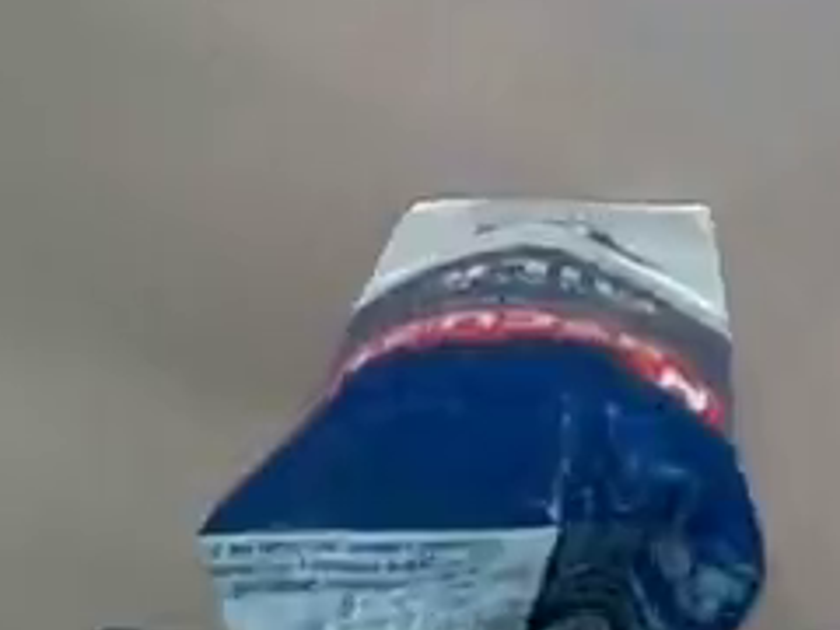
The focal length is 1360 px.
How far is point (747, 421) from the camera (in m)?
0.346
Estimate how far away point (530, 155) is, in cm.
33.3
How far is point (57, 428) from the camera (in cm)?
34.4
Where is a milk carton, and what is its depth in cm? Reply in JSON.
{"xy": [516, 495], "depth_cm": 14.6}
